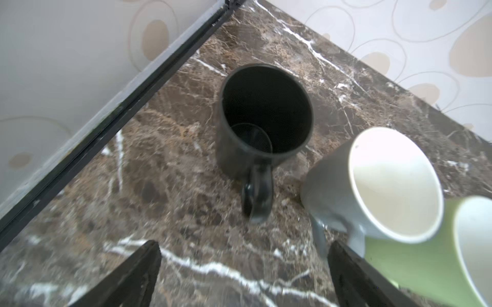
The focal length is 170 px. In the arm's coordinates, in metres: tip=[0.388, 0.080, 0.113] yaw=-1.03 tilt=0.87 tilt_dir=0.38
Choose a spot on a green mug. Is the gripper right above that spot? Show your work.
Green mug: at (415, 262)
Where the gripper would land: (224, 240)
Error right in the image ≈ 0.151 m
Error up in the image ≈ -0.013 m
Image right, in the arm's axes = (cos(yaw), sin(yaw)) = (cos(-1.03), sin(-1.03)) = (0.515, -0.857)
Image up, in the arm's axes = (-sin(yaw), cos(yaw)) = (0.857, 0.515)
Move = error right · image right + error up · image up = 0.151 · (0.515, -0.857) + (-0.013) · (0.857, 0.515) = (0.067, -0.136) m
New position = tip + move = (0.388, 0.080) + (0.067, -0.136) = (0.455, -0.056) m
Length of the move = √(0.067² + (-0.136)²) = 0.152 m
Lined up (within 0.02 m)? 0.152 ≥ 0.02, so no
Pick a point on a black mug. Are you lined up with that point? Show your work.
Black mug: at (234, 159)
Where the gripper would land: (224, 240)
Error right in the image ≈ 0.000 m
Error up in the image ≈ 0.064 m
Image right, in the arm's axes = (cos(yaw), sin(yaw)) = (cos(-1.03), sin(-1.03)) = (0.515, -0.857)
Image up, in the arm's axes = (-sin(yaw), cos(yaw)) = (0.857, 0.515)
Move = error right · image right + error up · image up = 0.000 · (0.515, -0.857) + 0.064 · (0.857, 0.515) = (0.055, 0.033) m
New position = tip + move = (0.388, 0.080) + (0.055, 0.033) = (0.443, 0.113) m
Length of the move = √(0.055² + 0.033²) = 0.064 m
Lined up (within 0.02 m)? 0.064 ≥ 0.02, so no
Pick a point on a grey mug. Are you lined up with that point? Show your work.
Grey mug: at (393, 180)
Where the gripper would land: (224, 240)
Error right in the image ≈ 0.142 m
Error up in the image ≈ 0.048 m
Image right, in the arm's axes = (cos(yaw), sin(yaw)) = (cos(-1.03), sin(-1.03)) = (0.515, -0.857)
Image up, in the arm's axes = (-sin(yaw), cos(yaw)) = (0.857, 0.515)
Move = error right · image right + error up · image up = 0.142 · (0.515, -0.857) + 0.048 · (0.857, 0.515) = (0.114, -0.097) m
New position = tip + move = (0.388, 0.080) + (0.114, -0.097) = (0.502, -0.017) m
Length of the move = √(0.114² + (-0.097)²) = 0.150 m
Lined up (within 0.02 m)? 0.150 ≥ 0.02, so no
